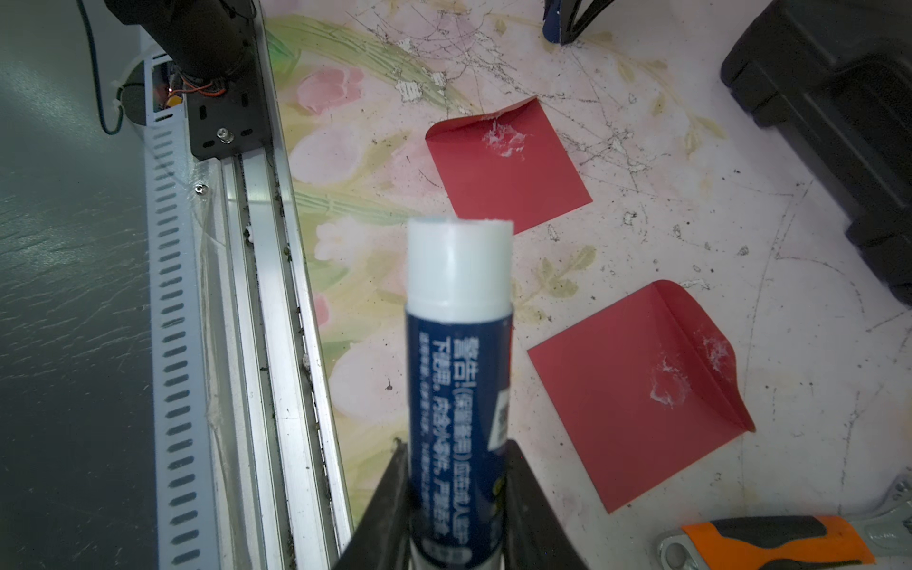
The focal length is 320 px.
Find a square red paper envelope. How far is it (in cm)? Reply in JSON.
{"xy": [638, 369], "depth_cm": 23.1}
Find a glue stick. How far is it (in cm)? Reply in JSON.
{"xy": [460, 252], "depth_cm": 5.9}
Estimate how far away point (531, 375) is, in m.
0.235
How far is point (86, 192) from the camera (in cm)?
29.1
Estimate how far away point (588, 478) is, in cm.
21.6
